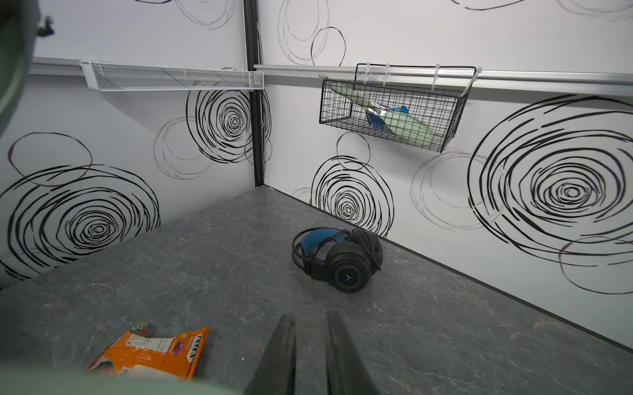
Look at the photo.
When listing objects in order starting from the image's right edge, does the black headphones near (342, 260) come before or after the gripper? Before
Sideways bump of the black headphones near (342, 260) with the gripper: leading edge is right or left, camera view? Right
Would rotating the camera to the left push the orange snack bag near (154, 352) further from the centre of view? No
